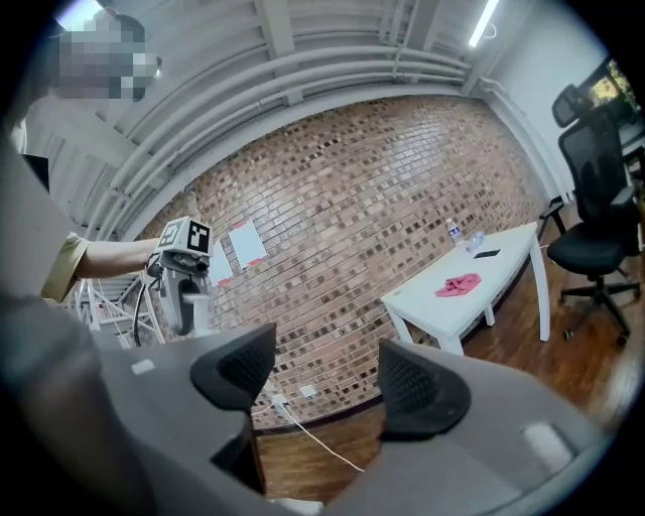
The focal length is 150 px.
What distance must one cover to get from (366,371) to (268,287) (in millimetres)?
876

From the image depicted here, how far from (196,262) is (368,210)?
99.3 centimetres

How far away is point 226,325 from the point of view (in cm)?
93.5

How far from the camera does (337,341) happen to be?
35.41 inches

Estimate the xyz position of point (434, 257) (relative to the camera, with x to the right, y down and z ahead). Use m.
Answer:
(0.793, 0.035, 0.941)

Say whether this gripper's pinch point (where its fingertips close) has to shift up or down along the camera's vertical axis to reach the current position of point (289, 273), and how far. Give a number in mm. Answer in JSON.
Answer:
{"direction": "down", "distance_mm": 83}

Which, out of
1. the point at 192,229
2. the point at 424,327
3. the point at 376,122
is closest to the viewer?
the point at 192,229

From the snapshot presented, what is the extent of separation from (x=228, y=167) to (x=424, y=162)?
1.69m

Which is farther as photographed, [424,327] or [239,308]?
[239,308]

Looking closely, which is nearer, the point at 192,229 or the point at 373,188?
the point at 192,229

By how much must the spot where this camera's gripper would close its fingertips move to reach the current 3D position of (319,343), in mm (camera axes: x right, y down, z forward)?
(-13, 534, 795)

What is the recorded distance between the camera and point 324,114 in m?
1.14

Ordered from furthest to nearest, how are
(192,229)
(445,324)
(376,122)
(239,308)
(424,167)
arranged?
1. (376,122)
2. (424,167)
3. (239,308)
4. (445,324)
5. (192,229)

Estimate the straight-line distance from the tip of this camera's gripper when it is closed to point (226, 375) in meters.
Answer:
0.07

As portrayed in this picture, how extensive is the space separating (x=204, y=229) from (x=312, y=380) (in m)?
1.12

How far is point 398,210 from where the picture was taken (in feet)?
3.27

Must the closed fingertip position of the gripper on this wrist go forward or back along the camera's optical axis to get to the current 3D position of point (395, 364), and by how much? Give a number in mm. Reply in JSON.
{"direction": "back", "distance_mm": 39}

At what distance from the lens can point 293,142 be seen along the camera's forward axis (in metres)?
1.10

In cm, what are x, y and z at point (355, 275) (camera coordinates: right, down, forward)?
(20.4, 14.7, 95.0)

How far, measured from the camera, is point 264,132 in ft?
3.72

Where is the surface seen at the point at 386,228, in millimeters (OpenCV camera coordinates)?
(429, -165, 981)

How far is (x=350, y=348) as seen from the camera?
889mm

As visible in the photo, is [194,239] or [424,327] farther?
[424,327]

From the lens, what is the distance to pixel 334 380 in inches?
33.87

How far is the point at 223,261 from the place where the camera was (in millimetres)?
993

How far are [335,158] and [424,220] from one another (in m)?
0.82

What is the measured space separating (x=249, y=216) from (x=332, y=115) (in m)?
1.20
